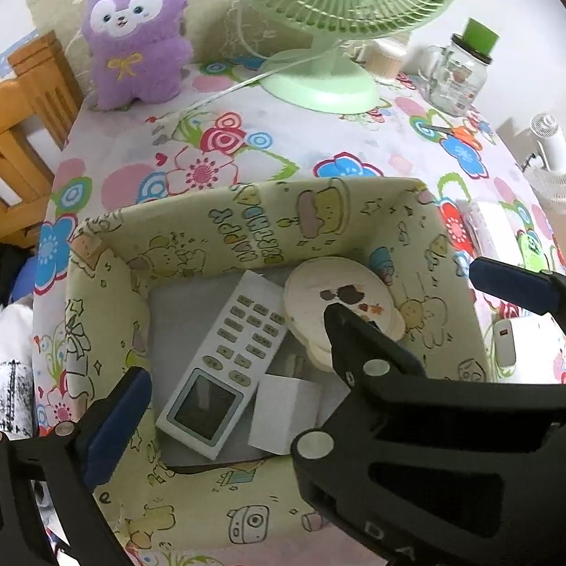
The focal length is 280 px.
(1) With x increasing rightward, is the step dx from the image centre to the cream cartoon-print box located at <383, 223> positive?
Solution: yes
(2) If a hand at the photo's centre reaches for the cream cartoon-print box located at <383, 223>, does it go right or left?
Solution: right
